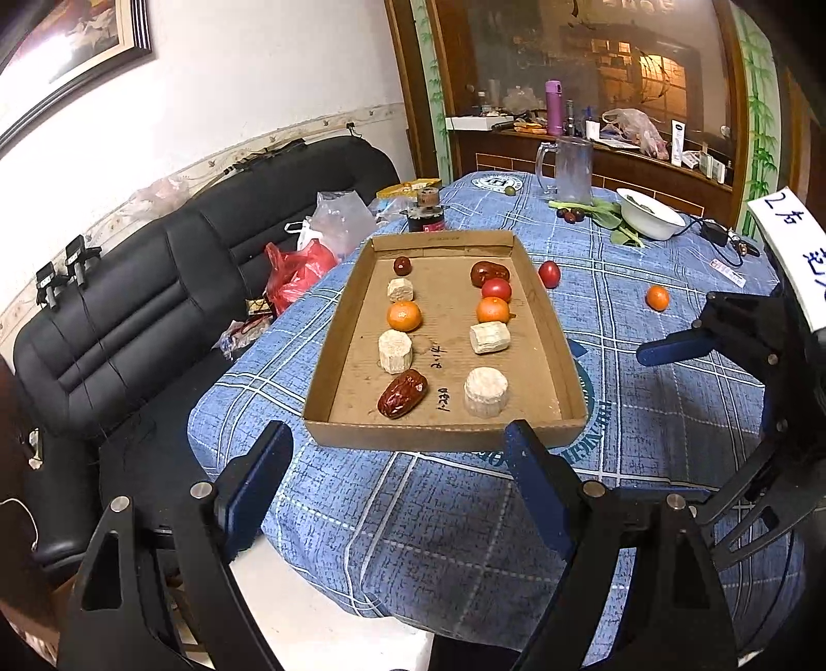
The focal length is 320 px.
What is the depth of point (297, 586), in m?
0.580
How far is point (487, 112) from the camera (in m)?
1.112
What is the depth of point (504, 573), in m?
0.146
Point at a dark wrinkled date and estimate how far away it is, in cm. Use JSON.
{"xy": [406, 392], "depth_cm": 24.2}
